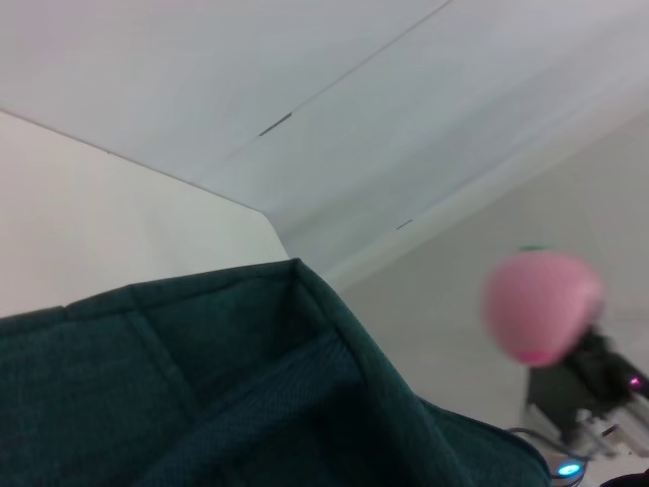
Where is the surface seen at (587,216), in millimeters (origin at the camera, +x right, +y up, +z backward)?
(641, 71, -1482)

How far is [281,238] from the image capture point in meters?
1.043

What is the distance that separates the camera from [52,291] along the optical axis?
392 mm

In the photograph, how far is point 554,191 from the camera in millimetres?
1498

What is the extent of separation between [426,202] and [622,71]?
16.20 inches

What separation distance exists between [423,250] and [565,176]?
379 millimetres

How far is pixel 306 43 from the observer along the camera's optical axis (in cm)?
55.6

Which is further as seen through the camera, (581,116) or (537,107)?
(581,116)

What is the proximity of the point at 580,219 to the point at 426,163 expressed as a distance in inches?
25.28

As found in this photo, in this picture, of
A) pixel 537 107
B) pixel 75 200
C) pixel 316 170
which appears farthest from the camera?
pixel 537 107

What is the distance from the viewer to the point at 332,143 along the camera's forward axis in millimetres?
782

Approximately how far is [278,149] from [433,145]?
1.078 feet

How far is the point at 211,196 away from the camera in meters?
0.755

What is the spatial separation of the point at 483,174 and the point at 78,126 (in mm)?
922

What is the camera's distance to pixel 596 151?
147.0 centimetres

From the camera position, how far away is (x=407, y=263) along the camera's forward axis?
159.0cm

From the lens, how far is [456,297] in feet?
5.122

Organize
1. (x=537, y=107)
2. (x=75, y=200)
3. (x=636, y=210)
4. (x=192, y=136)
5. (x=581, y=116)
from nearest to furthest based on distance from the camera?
(x=75, y=200), (x=192, y=136), (x=537, y=107), (x=581, y=116), (x=636, y=210)

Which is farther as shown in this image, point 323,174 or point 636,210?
point 636,210

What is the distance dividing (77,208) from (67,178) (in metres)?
0.030

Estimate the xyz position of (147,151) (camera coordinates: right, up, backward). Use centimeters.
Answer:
(-16.5, 9.1, -59.9)

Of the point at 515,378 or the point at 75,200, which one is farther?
the point at 515,378

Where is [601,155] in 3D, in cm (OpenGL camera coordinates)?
(66.7, 21.3, -146.8)
